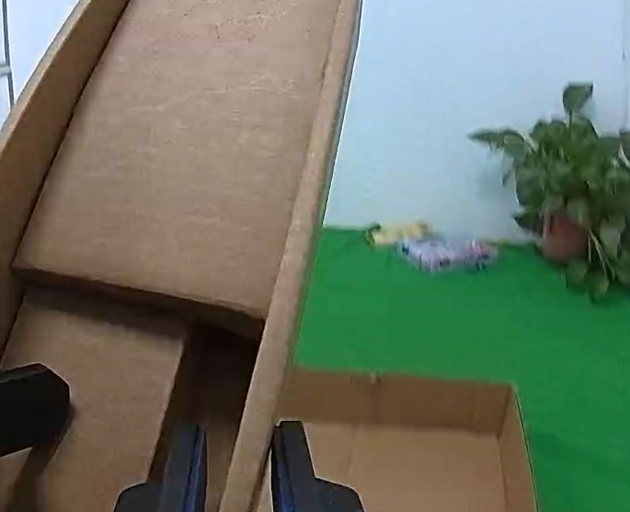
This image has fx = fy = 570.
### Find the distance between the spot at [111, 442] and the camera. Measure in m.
The spot at [111, 442] sits about 0.126m away.

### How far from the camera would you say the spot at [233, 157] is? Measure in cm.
Looks like 15.4cm.

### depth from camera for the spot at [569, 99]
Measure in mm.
I'd say 1397mm.

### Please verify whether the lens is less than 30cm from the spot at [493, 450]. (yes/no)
No.

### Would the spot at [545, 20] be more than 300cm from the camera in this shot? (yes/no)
No.

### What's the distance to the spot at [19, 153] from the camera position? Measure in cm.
I'd say 14.4cm.

